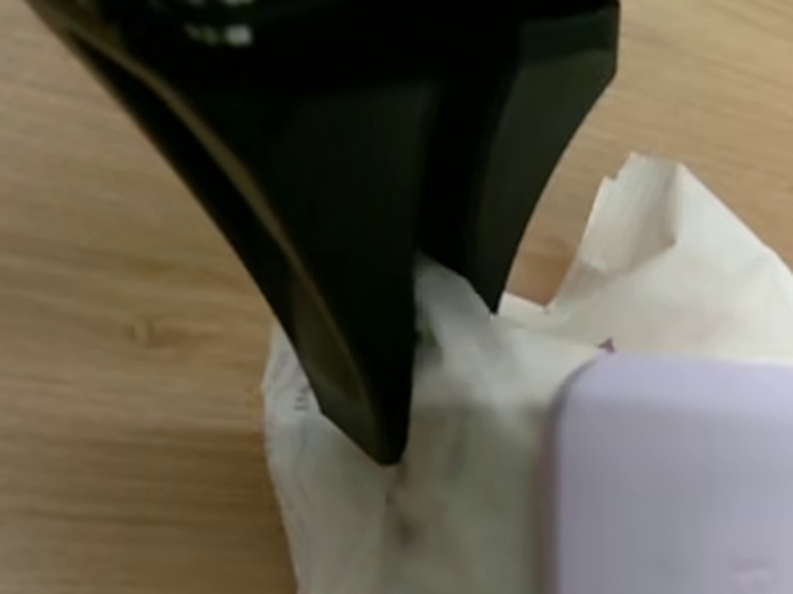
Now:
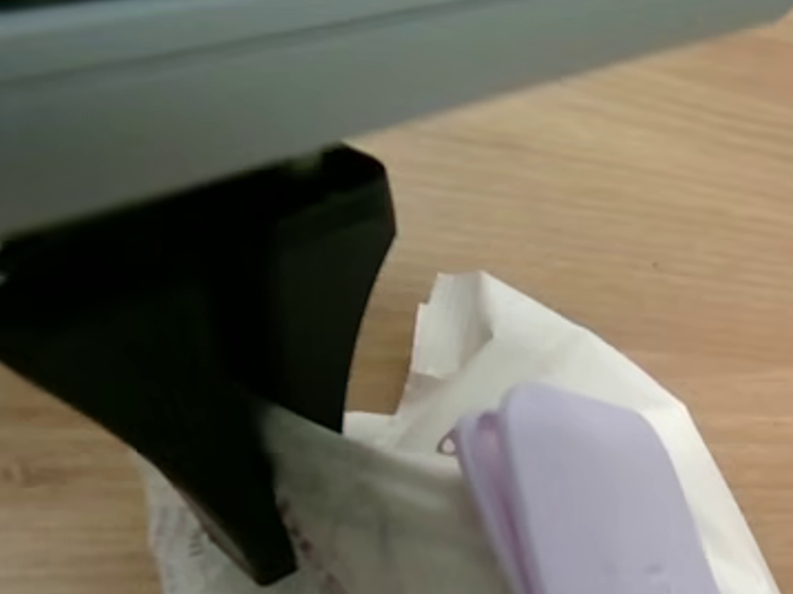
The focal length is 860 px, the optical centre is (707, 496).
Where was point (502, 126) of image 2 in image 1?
[652, 22]
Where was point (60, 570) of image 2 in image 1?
[182, 442]
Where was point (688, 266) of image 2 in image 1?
out of view
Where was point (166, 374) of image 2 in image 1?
[401, 184]
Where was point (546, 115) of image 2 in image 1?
[696, 16]
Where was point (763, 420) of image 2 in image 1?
out of view
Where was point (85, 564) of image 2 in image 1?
[207, 438]
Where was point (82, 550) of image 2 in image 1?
[205, 423]
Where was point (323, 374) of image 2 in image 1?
[518, 232]
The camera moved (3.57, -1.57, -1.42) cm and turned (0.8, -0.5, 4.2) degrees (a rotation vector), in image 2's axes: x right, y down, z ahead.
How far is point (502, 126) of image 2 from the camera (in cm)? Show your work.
In image 1: (652, 22)
Lens distortion: small
Corrected for the turn = (652, 22) rotated by (-0.8, 0.5, -4.2) degrees = (626, 43)
Parallax in x = 626 - 502 = 124 px
Pixels from centre = 626 - 707 = -81 px
Depth = (focal length · move right - pixels from centre · move ahead) / parallax = (860 · 3.57 - (-81) · (-1.42)) / 124 = (3070.2 - 115.02) / 124 = 2955.18 / 124 = 23.8 cm
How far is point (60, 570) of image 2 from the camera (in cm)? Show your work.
In image 1: (182, 442)
Lens distortion: too large to triangulate
Depth by eye ≈ 17.4 cm
